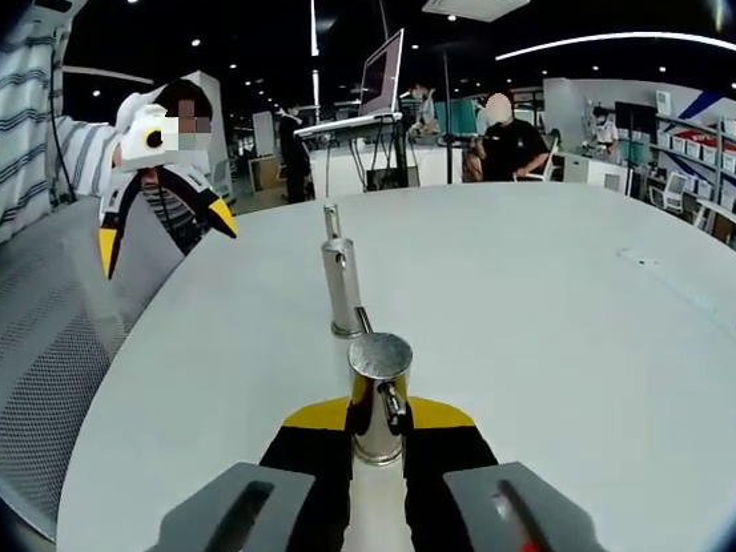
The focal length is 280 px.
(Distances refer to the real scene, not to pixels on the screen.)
distance the point at (x=373, y=436) to the point at (x=153, y=302) - 294 millimeters
depth of the point at (x=153, y=302) - 253 millimeters
the point at (x=563, y=85) or the point at (x=490, y=242) farther away - The point at (x=563, y=85)
camera range to the point at (x=383, y=407) - 83 millimeters
depth difference (the point at (x=344, y=161) farther than the point at (x=373, y=436)) - 1746 millimeters
